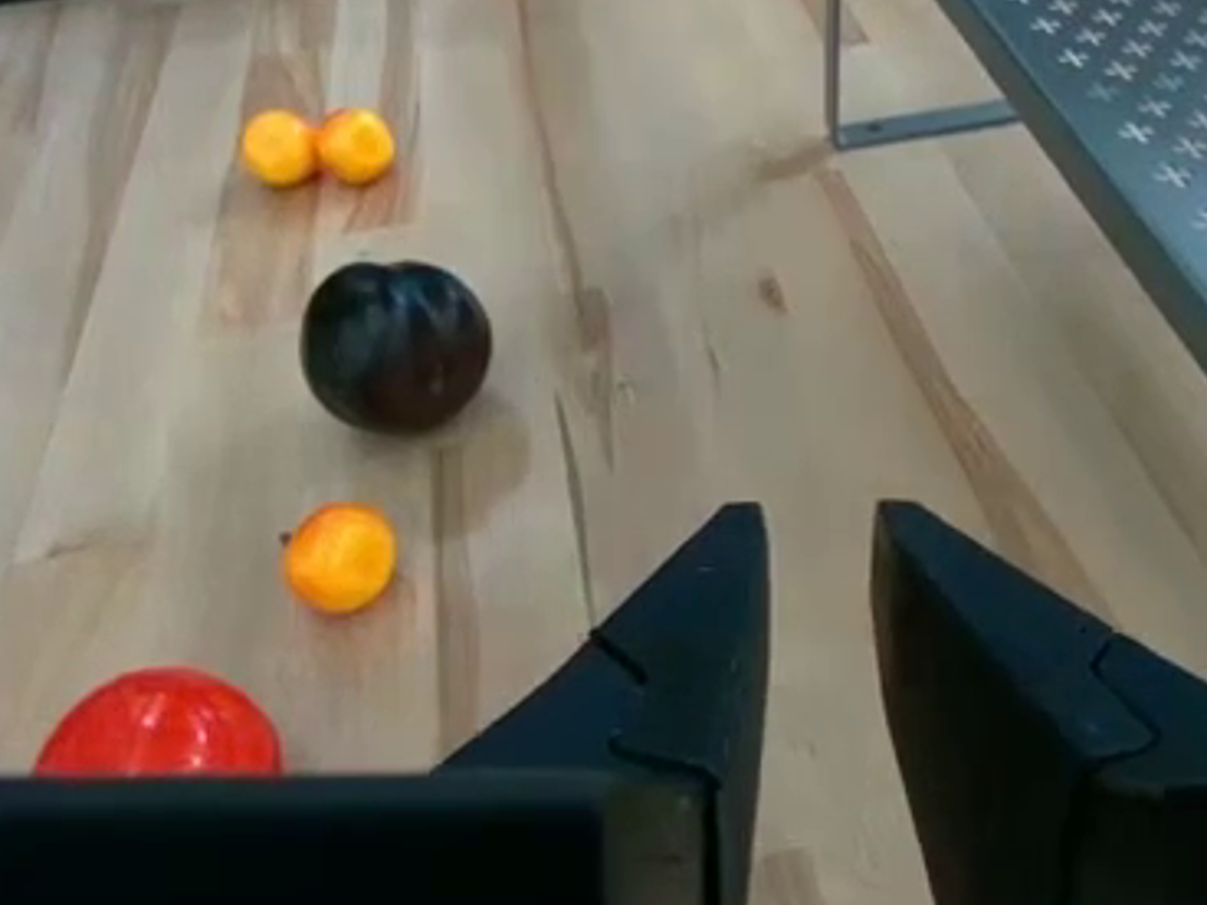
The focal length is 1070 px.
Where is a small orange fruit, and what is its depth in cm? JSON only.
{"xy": [339, 549], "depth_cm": 30.2}
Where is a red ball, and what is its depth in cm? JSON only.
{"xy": [165, 723], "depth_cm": 24.7}
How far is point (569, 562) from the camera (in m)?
0.32
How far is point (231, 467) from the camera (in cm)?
35.9
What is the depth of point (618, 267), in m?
0.42
